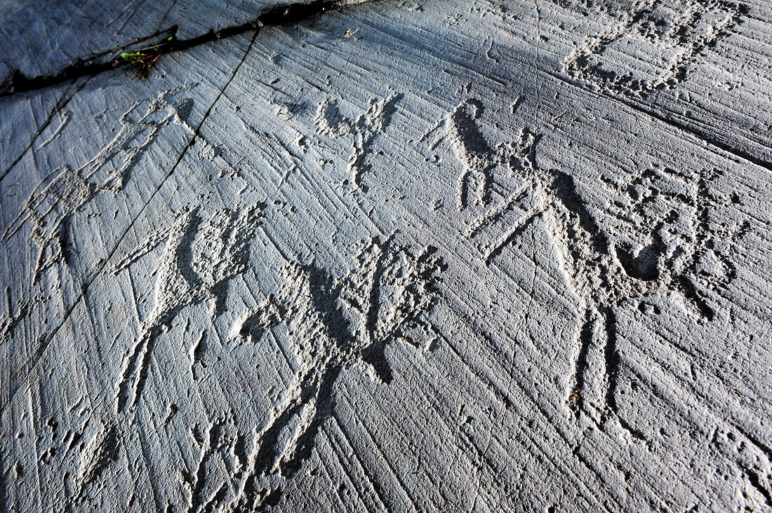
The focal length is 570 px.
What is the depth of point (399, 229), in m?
0.539
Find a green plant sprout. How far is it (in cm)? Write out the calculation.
Location: (144, 56)
Edges: (114, 66), (172, 38)
Apparent size = sqrt((172 - 114)^2 + (66 - 38)^2) = 64 px
Real size ≈ 9.0 cm
Depth = focal length * real size / apparent size = 570 * 9.0 / 64 = 80.2 cm
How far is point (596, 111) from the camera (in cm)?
55.5
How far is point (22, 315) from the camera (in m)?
0.583
